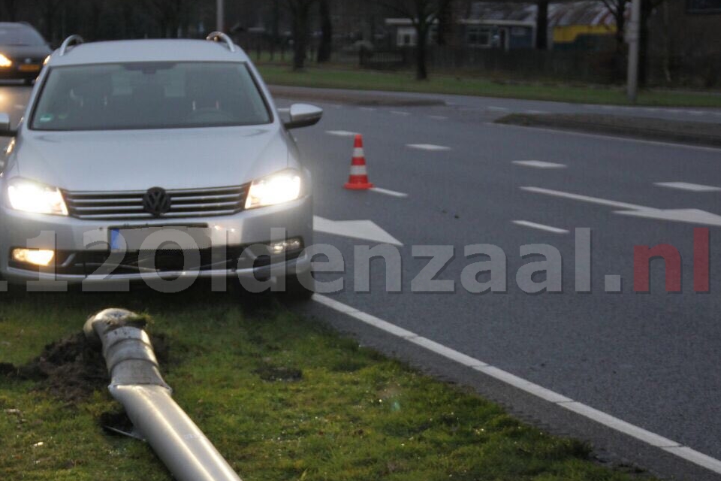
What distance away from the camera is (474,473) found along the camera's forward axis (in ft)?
15.6

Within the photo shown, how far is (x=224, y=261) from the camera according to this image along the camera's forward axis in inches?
296

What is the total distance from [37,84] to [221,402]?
414cm

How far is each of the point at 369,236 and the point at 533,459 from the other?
20.0 feet

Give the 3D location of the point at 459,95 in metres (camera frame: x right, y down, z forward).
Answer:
(2.62, -3.85, 35.50)

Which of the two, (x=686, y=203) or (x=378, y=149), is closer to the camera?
(x=686, y=203)

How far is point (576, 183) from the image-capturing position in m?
14.7

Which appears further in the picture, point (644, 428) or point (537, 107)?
point (537, 107)

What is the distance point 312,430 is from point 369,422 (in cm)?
26

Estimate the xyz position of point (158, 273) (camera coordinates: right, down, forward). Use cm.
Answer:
(-113, 18, 742)

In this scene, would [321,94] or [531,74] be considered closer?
[321,94]

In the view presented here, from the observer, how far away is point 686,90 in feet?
145

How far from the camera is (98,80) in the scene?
9.03m

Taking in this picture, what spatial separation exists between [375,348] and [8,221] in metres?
2.29

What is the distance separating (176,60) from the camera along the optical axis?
30.3 ft

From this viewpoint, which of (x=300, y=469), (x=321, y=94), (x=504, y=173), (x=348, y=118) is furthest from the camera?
(x=321, y=94)

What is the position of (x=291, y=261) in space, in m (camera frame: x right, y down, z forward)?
(-0.41, 0.13, 7.79)

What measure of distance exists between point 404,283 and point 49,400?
3.61m

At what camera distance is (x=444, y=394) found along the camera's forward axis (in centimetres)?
586

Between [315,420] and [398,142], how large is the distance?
14635mm

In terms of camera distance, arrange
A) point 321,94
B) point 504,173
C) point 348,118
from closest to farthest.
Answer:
1. point 504,173
2. point 348,118
3. point 321,94

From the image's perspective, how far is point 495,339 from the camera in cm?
728

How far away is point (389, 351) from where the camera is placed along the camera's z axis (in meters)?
6.94
